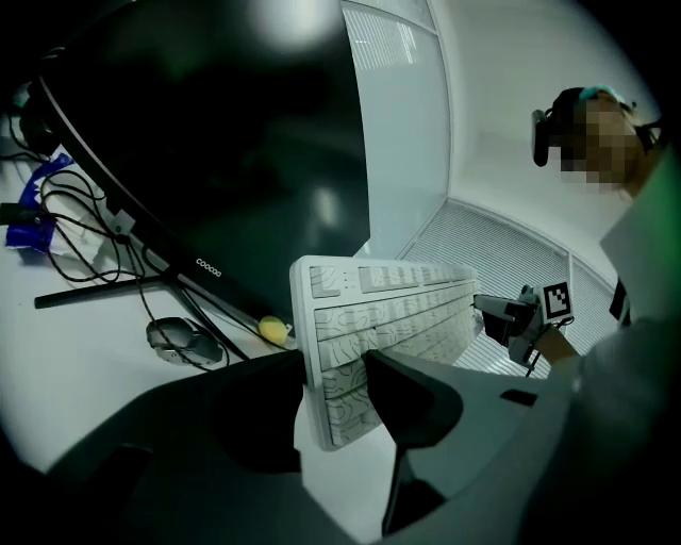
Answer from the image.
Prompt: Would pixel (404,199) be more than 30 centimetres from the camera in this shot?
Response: yes

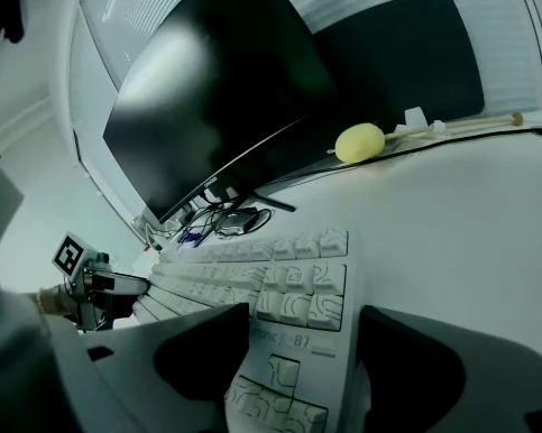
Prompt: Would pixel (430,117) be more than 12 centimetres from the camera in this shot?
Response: yes

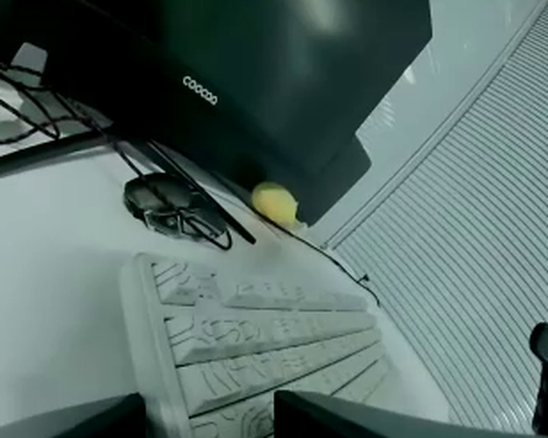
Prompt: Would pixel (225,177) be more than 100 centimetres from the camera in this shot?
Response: no

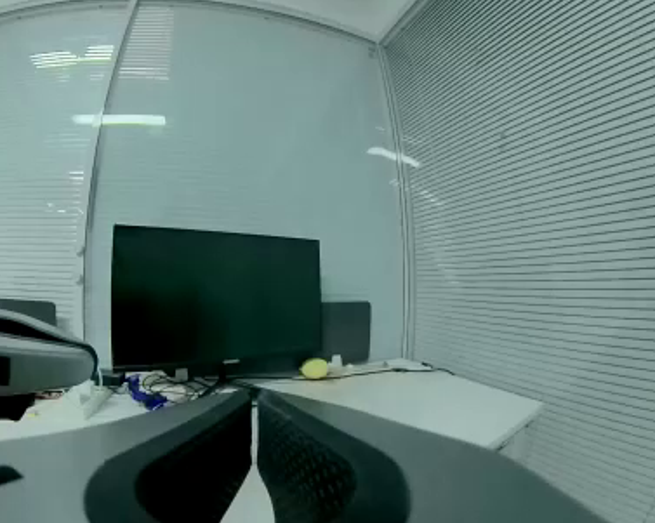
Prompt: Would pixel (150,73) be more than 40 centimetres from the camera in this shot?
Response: yes

